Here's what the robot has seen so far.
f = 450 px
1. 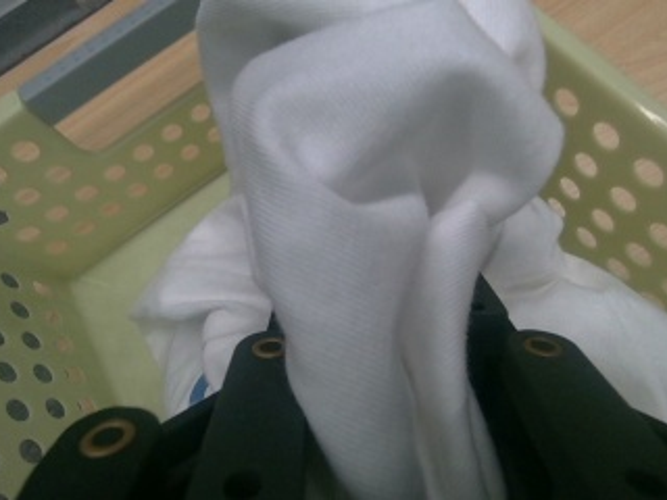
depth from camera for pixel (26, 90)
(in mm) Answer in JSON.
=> {"value_mm": 156}
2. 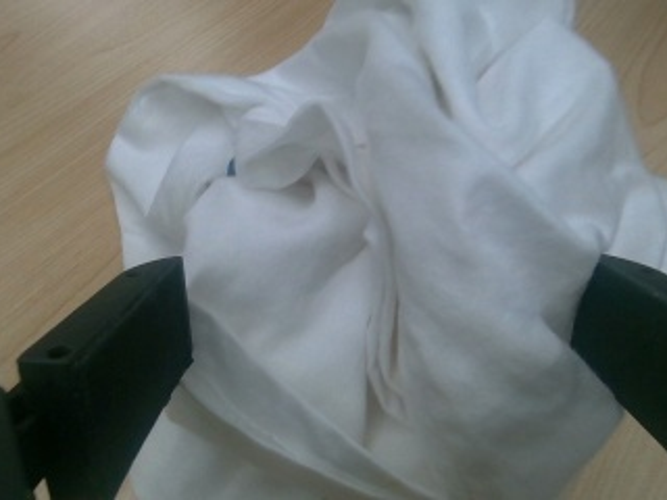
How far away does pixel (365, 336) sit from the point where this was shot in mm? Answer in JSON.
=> {"value_mm": 100}
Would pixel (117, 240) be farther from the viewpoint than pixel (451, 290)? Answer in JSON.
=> {"value": true}
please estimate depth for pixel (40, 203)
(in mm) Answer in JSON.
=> {"value_mm": 177}
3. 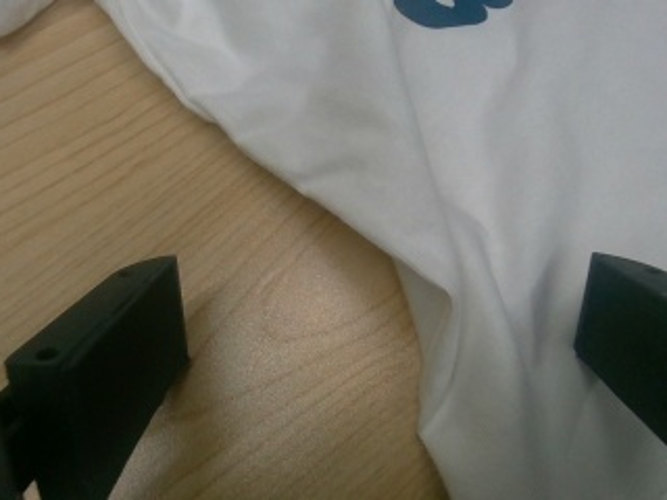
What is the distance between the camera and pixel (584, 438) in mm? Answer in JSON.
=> {"value_mm": 92}
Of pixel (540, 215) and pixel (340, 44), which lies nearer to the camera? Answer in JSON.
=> {"value": "pixel (540, 215)"}
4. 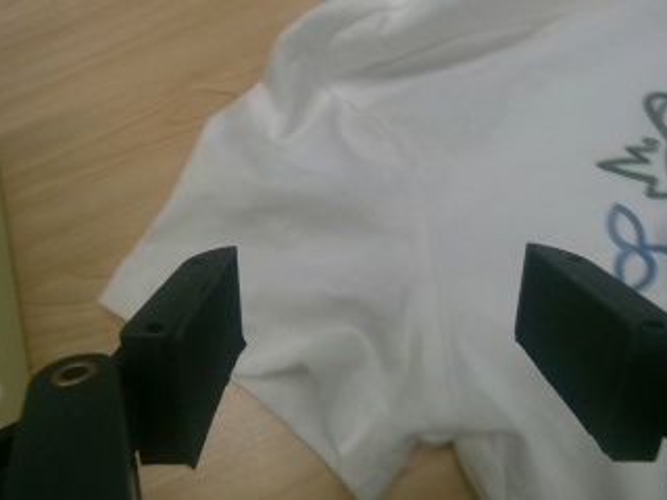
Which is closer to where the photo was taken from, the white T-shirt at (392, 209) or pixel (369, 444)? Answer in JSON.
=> {"value": "pixel (369, 444)"}
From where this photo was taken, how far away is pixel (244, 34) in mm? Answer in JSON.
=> {"value_mm": 209}
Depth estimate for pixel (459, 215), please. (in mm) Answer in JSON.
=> {"value_mm": 163}
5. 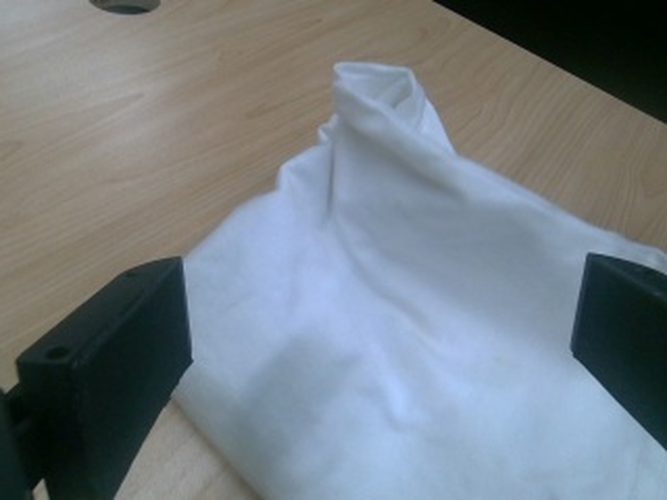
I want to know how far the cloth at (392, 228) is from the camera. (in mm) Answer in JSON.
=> {"value_mm": 215}
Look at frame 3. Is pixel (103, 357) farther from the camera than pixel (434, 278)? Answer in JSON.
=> {"value": false}
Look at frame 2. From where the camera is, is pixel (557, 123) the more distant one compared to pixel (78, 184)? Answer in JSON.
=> {"value": false}
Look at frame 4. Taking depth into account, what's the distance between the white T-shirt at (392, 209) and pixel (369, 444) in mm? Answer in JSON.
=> {"value_mm": 81}
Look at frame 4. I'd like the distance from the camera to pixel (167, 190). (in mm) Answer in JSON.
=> {"value_mm": 181}
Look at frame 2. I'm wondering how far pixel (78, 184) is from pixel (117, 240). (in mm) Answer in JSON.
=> {"value_mm": 35}
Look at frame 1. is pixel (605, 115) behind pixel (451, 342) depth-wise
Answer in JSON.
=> {"value": true}
